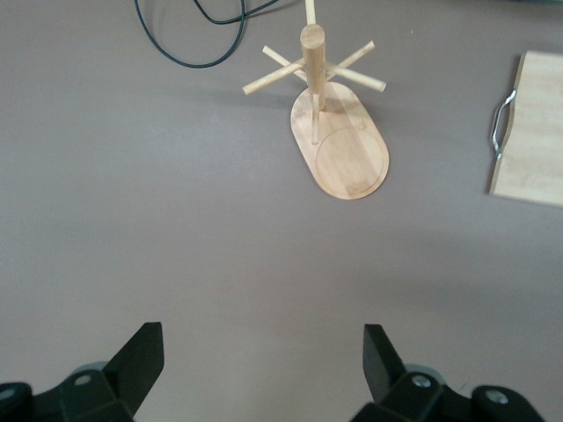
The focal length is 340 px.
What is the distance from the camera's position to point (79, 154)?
67.3cm

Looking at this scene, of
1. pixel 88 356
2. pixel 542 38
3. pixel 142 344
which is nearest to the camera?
pixel 142 344

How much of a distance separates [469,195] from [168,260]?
1.884 feet

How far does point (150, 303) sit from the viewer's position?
681 mm

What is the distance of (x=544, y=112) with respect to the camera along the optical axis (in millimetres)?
561

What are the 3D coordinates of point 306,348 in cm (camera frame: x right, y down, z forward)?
(4.3, 25.8, 65.5)

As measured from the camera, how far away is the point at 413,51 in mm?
592

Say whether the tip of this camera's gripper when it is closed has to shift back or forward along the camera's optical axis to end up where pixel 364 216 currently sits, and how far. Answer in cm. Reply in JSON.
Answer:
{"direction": "forward", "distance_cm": 46.0}

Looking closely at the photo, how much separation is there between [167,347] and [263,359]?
0.644 ft

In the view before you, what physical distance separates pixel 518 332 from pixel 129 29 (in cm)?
91.5

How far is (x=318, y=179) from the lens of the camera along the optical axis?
61.8 cm

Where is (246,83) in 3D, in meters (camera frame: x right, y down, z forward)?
(-0.069, -0.243, 0.628)

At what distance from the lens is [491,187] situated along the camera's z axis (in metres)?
0.59

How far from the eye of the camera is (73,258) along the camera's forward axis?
27.22 inches

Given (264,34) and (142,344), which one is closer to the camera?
(142,344)

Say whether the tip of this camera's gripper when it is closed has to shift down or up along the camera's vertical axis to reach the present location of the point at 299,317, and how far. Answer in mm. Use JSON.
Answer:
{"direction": "down", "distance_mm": 135}

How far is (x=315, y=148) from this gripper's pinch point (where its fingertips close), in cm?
49.0

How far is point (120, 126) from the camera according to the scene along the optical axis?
2.165ft

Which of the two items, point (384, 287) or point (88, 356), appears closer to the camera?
point (384, 287)

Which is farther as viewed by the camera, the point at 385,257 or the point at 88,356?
the point at 88,356

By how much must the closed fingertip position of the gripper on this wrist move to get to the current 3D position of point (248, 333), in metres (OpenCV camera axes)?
(-0.059, 0.170, 0.500)

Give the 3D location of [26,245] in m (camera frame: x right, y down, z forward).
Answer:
(-0.533, 0.064, 0.700)

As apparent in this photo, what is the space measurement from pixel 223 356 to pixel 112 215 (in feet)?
1.17

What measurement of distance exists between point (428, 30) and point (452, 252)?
393 millimetres

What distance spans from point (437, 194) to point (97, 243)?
662 mm

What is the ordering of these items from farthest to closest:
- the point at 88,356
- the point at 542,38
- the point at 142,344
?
the point at 88,356 → the point at 542,38 → the point at 142,344

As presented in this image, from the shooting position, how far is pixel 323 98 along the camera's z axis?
1.840 feet
